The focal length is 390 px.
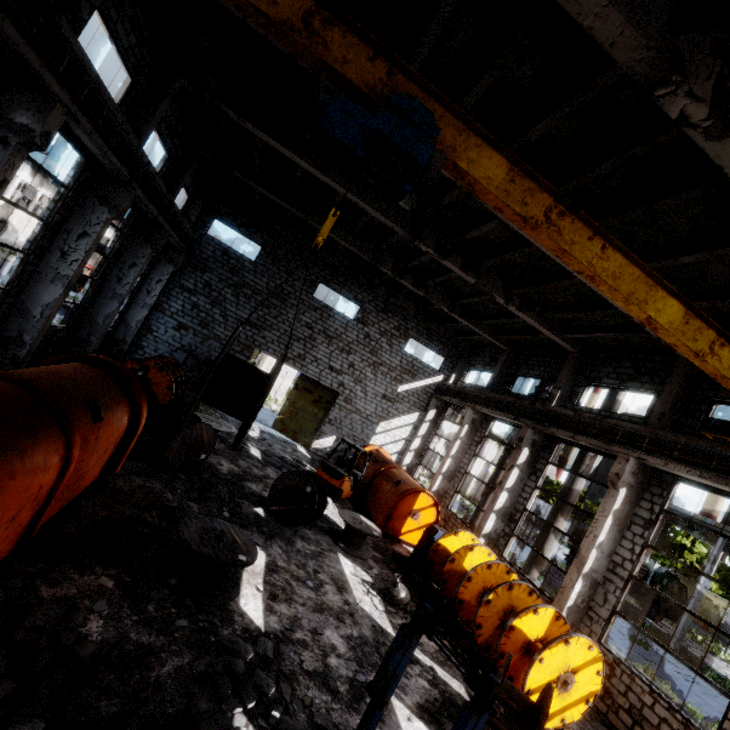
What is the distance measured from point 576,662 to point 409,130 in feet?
33.8

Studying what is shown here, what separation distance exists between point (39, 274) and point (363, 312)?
15.1 meters

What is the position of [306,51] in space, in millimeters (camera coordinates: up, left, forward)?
(4252, 796, 5340)

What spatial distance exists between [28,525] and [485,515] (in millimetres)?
14485

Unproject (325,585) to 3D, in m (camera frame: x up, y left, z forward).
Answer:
(-5.21, 0.93, 9.10)

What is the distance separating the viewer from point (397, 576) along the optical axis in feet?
32.2

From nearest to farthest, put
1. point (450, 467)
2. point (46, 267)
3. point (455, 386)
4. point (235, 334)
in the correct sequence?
point (235, 334) → point (46, 267) → point (450, 467) → point (455, 386)

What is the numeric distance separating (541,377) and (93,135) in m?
18.0

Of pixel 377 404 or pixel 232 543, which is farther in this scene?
pixel 377 404

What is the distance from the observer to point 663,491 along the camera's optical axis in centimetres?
1110

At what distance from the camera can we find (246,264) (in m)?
21.2

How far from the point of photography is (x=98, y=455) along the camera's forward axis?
24.0 feet

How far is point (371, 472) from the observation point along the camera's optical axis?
60.0 ft

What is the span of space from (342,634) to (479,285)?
39.5ft

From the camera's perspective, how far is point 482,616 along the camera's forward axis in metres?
9.26

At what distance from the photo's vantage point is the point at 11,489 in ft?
14.5

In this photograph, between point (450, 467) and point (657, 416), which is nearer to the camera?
point (657, 416)

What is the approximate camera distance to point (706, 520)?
24.5 m

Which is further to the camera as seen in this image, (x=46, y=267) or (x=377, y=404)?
(x=377, y=404)

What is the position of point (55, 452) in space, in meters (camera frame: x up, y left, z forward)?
(-1.22, 4.29, 5.36)

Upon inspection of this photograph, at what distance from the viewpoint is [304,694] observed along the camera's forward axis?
18.8 ft

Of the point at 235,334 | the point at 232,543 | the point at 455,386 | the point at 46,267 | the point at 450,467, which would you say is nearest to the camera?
the point at 235,334

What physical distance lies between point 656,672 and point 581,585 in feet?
39.5
